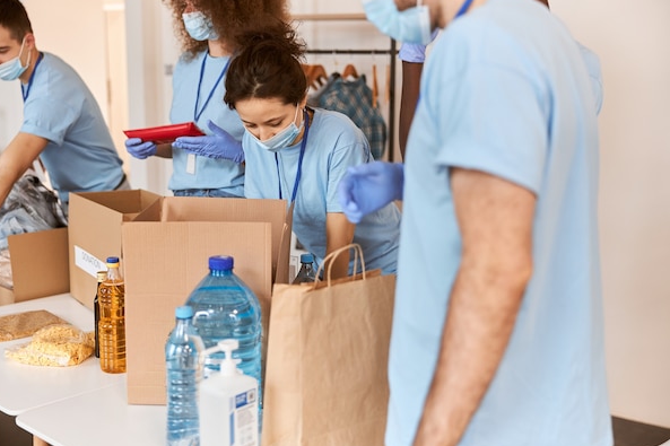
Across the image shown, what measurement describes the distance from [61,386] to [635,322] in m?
1.85

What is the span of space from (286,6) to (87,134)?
31.7 inches

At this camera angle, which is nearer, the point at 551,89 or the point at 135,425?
the point at 551,89

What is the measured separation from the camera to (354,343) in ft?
4.02

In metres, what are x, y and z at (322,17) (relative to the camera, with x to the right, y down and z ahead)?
(-0.06, -0.94, 3.44)

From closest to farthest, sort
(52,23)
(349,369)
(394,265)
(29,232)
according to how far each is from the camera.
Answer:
(349,369) < (394,265) < (29,232) < (52,23)

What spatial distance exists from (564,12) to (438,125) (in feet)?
6.09

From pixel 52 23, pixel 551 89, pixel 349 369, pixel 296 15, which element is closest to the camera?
pixel 551 89

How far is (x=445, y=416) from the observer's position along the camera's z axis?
0.83 metres

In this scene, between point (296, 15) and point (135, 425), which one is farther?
point (296, 15)

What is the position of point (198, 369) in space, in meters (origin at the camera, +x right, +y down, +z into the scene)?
(-0.23, 0.24, 1.24)

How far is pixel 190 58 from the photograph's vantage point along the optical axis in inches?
92.7

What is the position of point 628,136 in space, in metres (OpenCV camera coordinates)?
(0.95, -0.28, 2.45)

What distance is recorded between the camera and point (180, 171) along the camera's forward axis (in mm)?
2344

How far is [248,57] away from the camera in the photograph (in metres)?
1.68

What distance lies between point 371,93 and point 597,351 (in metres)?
2.60

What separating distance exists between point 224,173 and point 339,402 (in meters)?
1.18

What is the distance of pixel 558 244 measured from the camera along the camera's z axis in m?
0.89

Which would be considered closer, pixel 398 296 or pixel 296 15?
pixel 398 296

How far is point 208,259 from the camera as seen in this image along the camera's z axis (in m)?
1.35

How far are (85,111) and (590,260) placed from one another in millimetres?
2010

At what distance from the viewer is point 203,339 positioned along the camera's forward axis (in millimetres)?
1336

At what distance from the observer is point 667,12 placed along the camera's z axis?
2.34 meters
